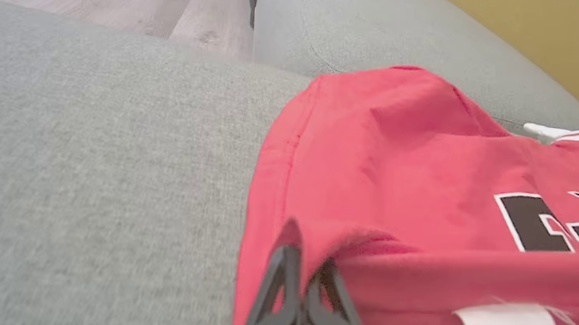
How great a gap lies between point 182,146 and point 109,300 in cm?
9.4

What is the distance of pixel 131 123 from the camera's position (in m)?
0.212

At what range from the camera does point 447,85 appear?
0.282 metres

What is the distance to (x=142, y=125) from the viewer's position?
0.212 meters

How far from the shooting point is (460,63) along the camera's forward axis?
64.1 cm

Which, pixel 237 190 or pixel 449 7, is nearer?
pixel 237 190

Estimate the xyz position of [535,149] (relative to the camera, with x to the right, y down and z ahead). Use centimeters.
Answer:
(17.7, -0.9, 30.0)

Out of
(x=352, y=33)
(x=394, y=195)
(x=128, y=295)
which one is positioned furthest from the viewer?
(x=352, y=33)

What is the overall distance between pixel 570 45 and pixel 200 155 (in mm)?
979

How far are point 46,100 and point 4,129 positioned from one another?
0.031 m

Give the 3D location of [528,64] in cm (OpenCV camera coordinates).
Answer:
(45.0, -18.4, 80.6)

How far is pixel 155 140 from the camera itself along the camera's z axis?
0.671 ft

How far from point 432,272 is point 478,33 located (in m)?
0.893

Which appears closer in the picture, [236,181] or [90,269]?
[90,269]

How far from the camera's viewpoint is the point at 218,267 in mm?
149

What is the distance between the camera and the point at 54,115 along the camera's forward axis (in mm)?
201

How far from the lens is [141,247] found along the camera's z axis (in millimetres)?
148

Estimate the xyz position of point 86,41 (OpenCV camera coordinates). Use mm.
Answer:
(-133, -78, 290)

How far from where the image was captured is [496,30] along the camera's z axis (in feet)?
3.885

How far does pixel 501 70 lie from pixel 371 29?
0.709 feet

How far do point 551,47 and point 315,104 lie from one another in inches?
36.58

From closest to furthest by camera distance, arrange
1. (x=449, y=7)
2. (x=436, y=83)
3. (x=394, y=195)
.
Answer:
(x=394, y=195) → (x=436, y=83) → (x=449, y=7)

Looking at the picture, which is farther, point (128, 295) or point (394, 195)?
point (394, 195)
